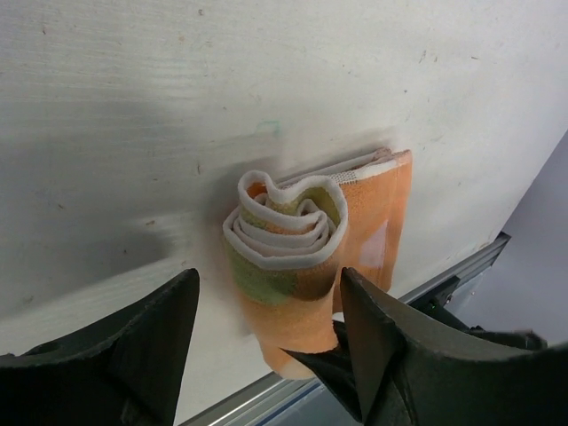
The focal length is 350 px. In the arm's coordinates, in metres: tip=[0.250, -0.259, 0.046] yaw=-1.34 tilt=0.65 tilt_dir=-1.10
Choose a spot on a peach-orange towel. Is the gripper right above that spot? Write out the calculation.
Peach-orange towel: at (302, 257)
Going straight down, the gripper lands at: (270, 272)
Error right in the image ~ 0.008 m
Error up in the image ~ 0.013 m
Image right, in the arm's axes = (cos(yaw), sin(yaw)) = (cos(-1.34), sin(-1.34)) = (0.229, -0.973)
Image up, in the arm's axes = (-sin(yaw), cos(yaw)) = (0.973, 0.229)
Move = error right * image right + error up * image up = 0.008 * (0.229, -0.973) + 0.013 * (0.973, 0.229) = (0.014, -0.005) m
Goal = tip + move = (0.250, -0.259) + (0.014, -0.005) = (0.264, -0.264) m
Length of the move = sqrt(0.014**2 + (-0.005)**2) = 0.015 m
Lined up (within 0.02 m)? 0.015 < 0.02, so yes
